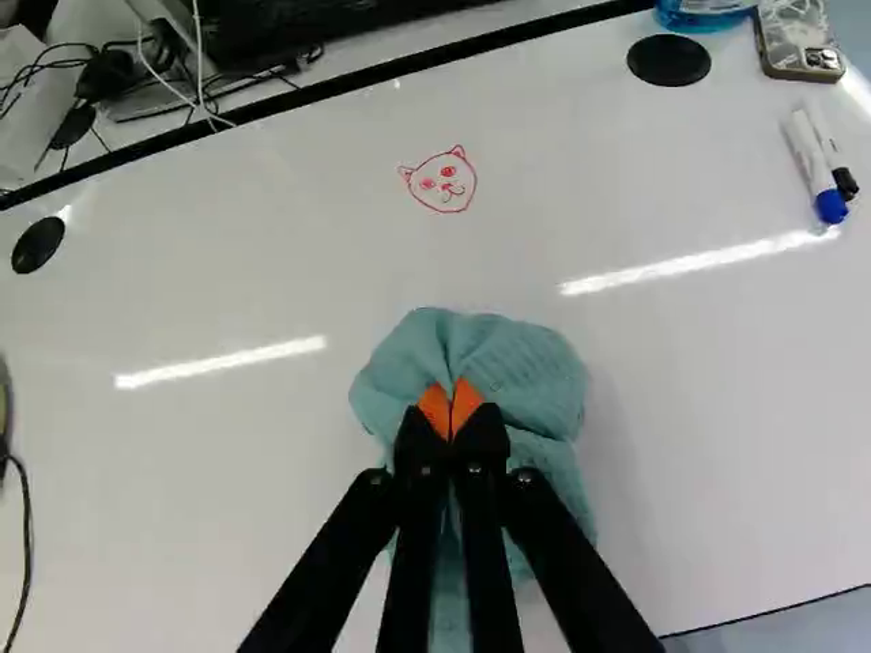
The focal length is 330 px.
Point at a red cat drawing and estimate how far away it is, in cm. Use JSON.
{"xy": [441, 178], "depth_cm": 35.4}
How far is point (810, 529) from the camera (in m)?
0.215
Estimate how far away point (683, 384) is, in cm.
25.5
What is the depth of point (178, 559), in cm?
26.4
